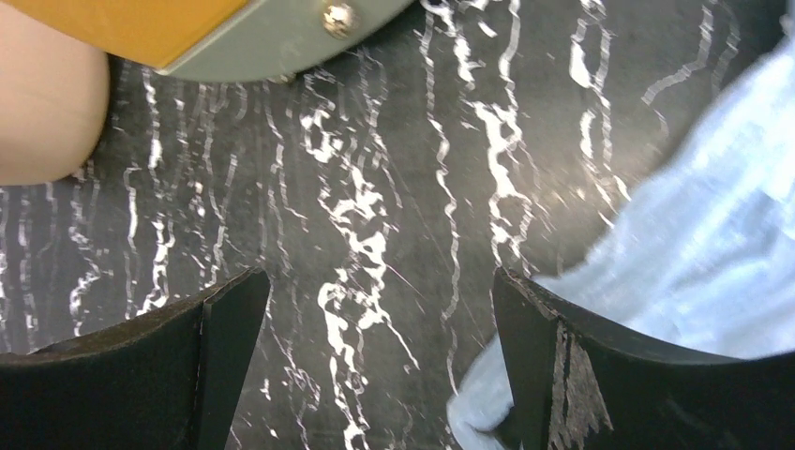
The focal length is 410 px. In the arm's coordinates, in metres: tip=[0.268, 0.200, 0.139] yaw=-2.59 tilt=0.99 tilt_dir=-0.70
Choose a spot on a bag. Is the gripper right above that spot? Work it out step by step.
Bag: pixel (712, 254)
Going straight down, the gripper lands at: (466, 263)
Offset right in the picture ≈ 0.118 m
Offset up in the picture ≈ 0.007 m
Picture right, in the arm's axes = (cos(yaw), sin(yaw)) = (cos(-2.59), sin(-2.59)) = (-0.852, -0.524)
Picture up, in the arm's axes = (-sin(yaw), cos(yaw)) = (0.524, -0.852)
Move = offset right × picture right + offset up × picture up = 0.118 × (-0.852, -0.524) + 0.007 × (0.524, -0.852) = (-0.097, -0.068) m
Target = tip + move = (0.268, 0.200) + (-0.097, -0.068) = (0.171, 0.132) m
Length of the move = √((-0.097)² + (-0.068)²) = 0.118 m
Lined up (within 0.02 m)? 0.118 ≥ 0.02, so no
